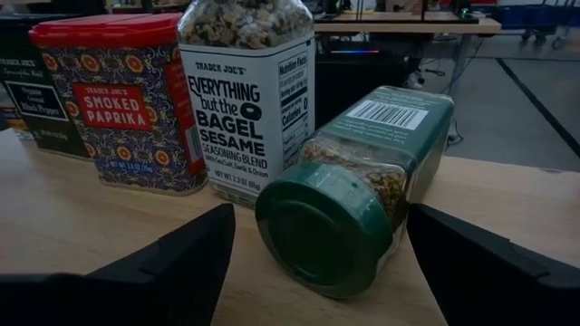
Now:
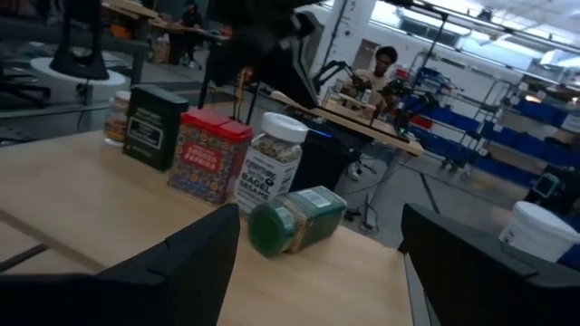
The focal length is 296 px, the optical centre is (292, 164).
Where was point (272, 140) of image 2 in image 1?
[214, 1]
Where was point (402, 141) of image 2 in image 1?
[469, 24]
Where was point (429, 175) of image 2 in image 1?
[508, 57]
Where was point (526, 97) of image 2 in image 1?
out of view
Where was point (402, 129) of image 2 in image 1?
[465, 10]
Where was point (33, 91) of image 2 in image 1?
hidden
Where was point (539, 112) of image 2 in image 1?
out of view
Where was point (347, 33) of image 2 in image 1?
out of view
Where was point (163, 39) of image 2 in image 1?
hidden
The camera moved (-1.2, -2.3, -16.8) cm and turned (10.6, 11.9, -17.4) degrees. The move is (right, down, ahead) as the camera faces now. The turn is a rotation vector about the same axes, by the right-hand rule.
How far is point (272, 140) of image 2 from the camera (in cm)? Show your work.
In image 1: (214, 1)
Lens distortion: small
Corrected for the turn = (214, 1) rotated by (-10.6, -11.9, 17.4) degrees = (199, 35)
Shift in y = 35 − 140 = -105 px
Pixels from centre = 35 − 164 = -129 px
Depth = (focal length × move down − pixels from centre × move ahead) / shift = (296 × (-2.3) − (-129) × (-16.8)) / (-105) = (-680.8 − 2167.2) / (-105) = -2848 / (-105) = 27.1 cm
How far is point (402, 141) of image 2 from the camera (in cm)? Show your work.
In image 1: (469, 24)
Lens distortion: small
Corrected for the turn = (469, 24) rotated by (-10.6, -11.9, 17.4) degrees = (409, 137)
Shift in x = 409 − 402 = 7 px, too small to triangulate
Estimated depth ≈ 214.2 cm
